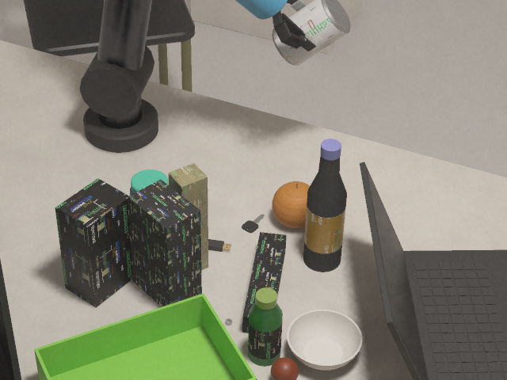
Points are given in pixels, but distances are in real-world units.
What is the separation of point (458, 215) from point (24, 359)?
74.9cm

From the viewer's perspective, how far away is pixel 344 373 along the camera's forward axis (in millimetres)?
1605

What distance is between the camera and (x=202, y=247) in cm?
172.9

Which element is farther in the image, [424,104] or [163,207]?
[424,104]

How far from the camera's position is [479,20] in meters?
3.97

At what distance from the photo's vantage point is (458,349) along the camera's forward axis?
1628mm

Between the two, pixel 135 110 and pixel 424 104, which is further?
pixel 424 104

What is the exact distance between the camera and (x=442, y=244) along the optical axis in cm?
181.7

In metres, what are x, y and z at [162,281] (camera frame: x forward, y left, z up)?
(1.656, 0.134, -0.135)

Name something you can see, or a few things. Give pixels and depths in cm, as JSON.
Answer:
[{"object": "plug", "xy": [218, 245], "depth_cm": 179.0}, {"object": "key", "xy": [252, 224], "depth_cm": 184.1}]

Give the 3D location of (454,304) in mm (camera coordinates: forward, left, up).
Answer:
(1696, -305, -174)

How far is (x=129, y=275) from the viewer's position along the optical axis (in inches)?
68.13

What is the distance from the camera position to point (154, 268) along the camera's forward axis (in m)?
1.66

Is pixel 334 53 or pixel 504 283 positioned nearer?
pixel 504 283

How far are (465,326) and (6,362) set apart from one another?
672 mm

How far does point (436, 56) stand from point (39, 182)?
85.10 inches

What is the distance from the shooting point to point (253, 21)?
3.83m

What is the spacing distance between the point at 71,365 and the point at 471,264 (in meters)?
0.64
